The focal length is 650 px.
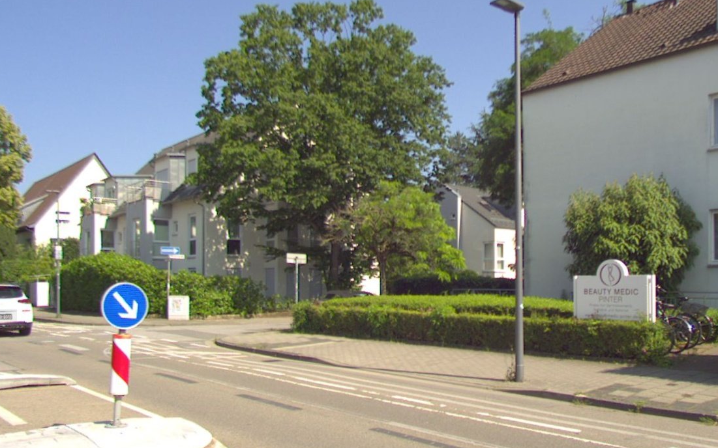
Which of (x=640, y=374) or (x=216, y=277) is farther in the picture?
(x=216, y=277)

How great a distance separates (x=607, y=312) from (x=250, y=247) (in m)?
27.3

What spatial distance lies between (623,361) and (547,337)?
202cm

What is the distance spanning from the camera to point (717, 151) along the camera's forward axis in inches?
635

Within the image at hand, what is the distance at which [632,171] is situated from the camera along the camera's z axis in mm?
17946

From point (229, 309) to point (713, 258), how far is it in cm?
2052

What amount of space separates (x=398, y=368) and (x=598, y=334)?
12.8ft

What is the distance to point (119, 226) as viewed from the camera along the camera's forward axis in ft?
152

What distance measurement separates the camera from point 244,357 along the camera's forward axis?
13.1 metres

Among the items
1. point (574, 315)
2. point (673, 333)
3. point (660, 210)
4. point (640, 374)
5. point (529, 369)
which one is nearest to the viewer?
point (640, 374)

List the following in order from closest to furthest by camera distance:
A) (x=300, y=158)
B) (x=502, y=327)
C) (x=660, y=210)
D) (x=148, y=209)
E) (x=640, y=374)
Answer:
(x=640, y=374) → (x=502, y=327) → (x=660, y=210) → (x=300, y=158) → (x=148, y=209)

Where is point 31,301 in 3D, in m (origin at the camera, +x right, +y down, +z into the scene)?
(-9.38, 2.22, 19.42)

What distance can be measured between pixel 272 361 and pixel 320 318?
6881mm

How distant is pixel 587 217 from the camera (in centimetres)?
1666

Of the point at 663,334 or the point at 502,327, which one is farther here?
the point at 502,327

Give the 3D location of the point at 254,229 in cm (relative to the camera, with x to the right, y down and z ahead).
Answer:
(-583, 35, 3739)

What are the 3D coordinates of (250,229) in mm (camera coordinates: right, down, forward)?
(-6032, 346, 37193)

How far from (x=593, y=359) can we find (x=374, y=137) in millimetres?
19544

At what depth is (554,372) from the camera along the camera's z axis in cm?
1019

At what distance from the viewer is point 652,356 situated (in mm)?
11103

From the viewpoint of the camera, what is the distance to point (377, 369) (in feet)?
37.2

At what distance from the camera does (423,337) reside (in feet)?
51.5

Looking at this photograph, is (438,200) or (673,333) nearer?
(673,333)
